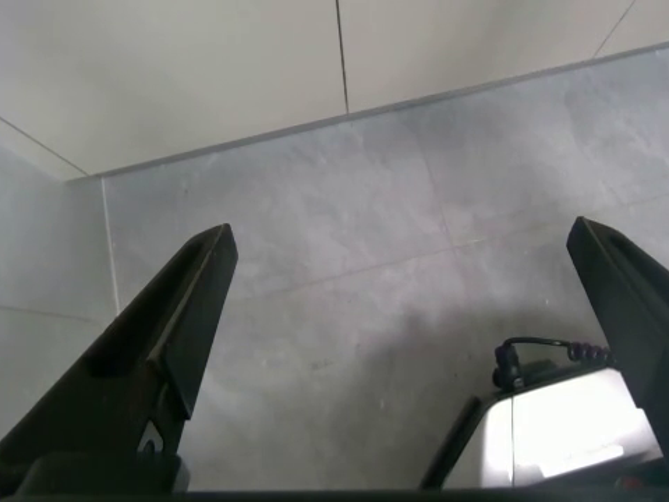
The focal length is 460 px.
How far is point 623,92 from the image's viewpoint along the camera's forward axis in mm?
770

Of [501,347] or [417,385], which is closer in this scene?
[501,347]

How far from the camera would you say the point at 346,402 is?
26.63 inches

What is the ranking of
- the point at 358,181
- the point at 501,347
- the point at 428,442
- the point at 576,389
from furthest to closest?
the point at 358,181, the point at 428,442, the point at 501,347, the point at 576,389

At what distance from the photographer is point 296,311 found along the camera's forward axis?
710 mm

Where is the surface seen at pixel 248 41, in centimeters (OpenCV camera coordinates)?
(-9.1, -22.4, 49.2)

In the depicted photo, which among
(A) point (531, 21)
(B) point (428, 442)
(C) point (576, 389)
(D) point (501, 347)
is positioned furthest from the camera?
(B) point (428, 442)

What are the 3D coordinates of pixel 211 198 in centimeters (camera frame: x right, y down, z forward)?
(-20.0, -8.5, 75.5)

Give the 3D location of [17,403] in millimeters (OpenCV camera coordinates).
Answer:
(-333, 161, 497)

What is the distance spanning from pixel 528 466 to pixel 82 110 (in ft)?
1.992

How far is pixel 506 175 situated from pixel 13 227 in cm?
69.4

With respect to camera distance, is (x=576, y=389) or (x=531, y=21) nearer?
(x=576, y=389)

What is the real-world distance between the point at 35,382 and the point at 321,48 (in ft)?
1.634

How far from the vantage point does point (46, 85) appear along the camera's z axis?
484 millimetres

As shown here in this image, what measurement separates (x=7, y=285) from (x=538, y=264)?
0.707 meters

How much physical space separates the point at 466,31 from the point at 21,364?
0.646 meters

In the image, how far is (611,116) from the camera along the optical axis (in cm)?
75.9

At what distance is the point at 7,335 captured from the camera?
506 mm

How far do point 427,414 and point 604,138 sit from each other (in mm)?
554

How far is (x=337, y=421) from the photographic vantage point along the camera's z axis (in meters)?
0.671

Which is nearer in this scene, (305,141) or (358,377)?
(358,377)

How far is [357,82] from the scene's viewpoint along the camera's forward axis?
1.995 feet

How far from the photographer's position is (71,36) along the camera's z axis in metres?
0.434
